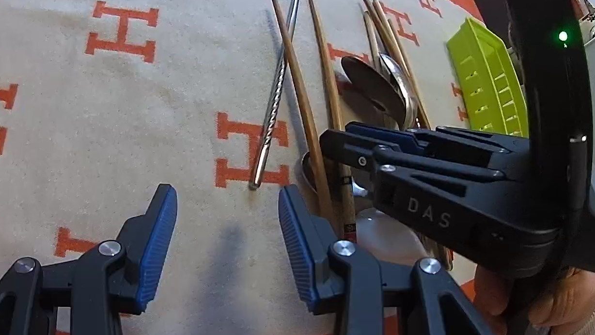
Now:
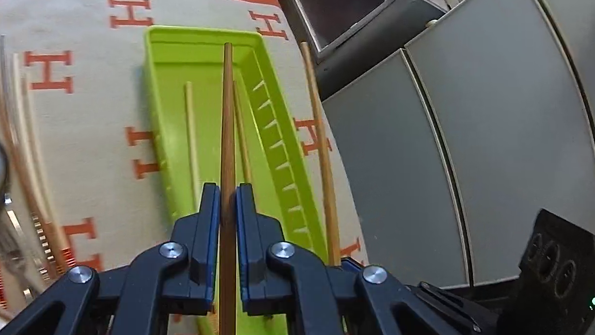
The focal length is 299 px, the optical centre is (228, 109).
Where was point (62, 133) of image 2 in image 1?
[422, 73]
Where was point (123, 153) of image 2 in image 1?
[453, 100]
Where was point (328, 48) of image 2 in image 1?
hidden
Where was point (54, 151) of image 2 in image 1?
[421, 85]
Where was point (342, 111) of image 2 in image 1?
hidden
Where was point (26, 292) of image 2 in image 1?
hidden
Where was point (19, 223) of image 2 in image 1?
hidden
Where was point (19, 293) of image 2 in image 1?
hidden
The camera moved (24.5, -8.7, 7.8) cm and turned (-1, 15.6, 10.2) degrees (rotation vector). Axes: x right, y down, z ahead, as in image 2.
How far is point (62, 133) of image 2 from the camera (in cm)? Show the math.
Same point in image 1: (422, 73)
Lens distortion: too large to triangulate
Estimated depth ≈ 21.5 cm
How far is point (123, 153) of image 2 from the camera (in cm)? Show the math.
Same point in image 1: (453, 100)
Lens distortion: too large to triangulate
Estimated depth ≈ 23.2 cm
